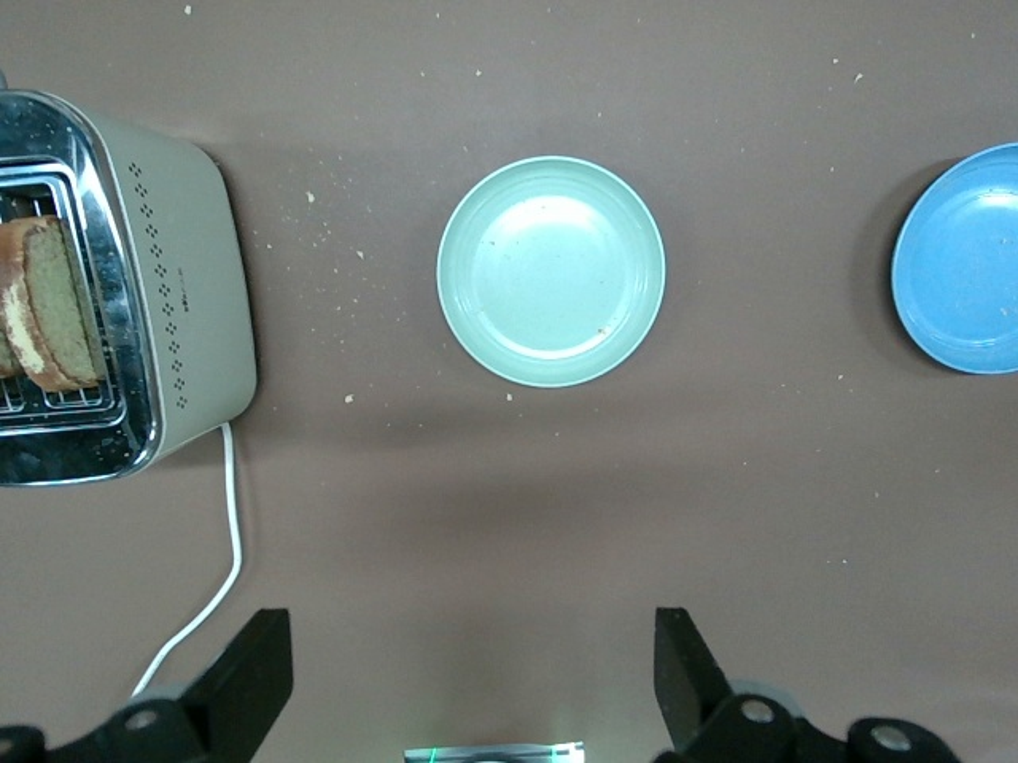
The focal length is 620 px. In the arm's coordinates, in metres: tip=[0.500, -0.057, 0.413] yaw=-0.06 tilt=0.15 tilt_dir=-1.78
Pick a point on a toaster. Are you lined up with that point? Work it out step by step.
Toaster: at (139, 199)
Going straight down, the gripper lands at: (512, 348)
Gap right in the image ≈ -0.239 m
Gap up in the image ≈ 0.129 m
Image right, in the arm's axes = (cos(yaw), sin(yaw)) = (cos(-0.06), sin(-0.06)) = (0.998, -0.060)
Image up, in the arm's axes = (-sin(yaw), cos(yaw)) = (0.060, 0.998)
Move = gap right × image right + gap up × image up = -0.239 × (0.998, -0.060) + 0.129 × (0.060, 0.998) = (-0.231, 0.143) m
New position = tip + move = (0.500, -0.057) + (-0.231, 0.143) = (0.269, 0.086) m
Length of the move = √((-0.231)² + 0.143²) = 0.272 m
Lined up (within 0.02 m)? 0.272 ≥ 0.02, so no
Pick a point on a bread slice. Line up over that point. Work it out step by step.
Bread slice: at (40, 310)
Going straight down, the gripper lands at: (512, 348)
Gap right in the image ≈ -0.265 m
Gap up in the image ≈ 0.064 m
Image right, in the arm's axes = (cos(yaw), sin(yaw)) = (cos(-0.06), sin(-0.06)) = (0.998, -0.060)
Image up, in the arm's axes = (-sin(yaw), cos(yaw)) = (0.060, 0.998)
Move = gap right × image right + gap up × image up = -0.265 × (0.998, -0.060) + 0.064 × (0.060, 0.998) = (-0.261, 0.080) m
New position = tip + move = (0.500, -0.057) + (-0.261, 0.080) = (0.239, 0.023) m
Length of the move = √((-0.261)² + 0.080²) = 0.273 m
Lined up already (within 0.02 m)? 0.273 ≥ 0.02, so no
